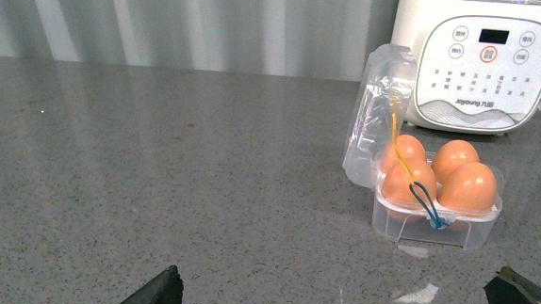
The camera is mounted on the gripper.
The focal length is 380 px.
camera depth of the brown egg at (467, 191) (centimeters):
29.2
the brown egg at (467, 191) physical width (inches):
1.5
